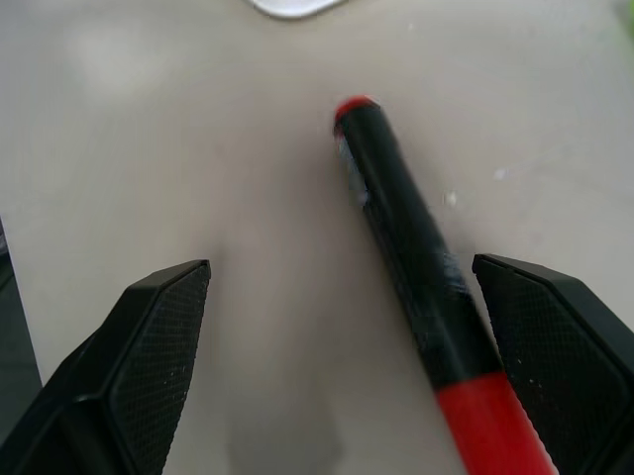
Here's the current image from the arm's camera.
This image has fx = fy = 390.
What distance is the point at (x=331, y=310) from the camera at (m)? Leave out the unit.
0.107
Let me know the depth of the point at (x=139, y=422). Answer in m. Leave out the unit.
0.061
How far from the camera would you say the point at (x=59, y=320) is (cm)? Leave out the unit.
11.5
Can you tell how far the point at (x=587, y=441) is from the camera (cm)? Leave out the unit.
6.1
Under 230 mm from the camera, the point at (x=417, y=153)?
Yes
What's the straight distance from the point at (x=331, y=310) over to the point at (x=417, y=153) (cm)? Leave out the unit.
5.7
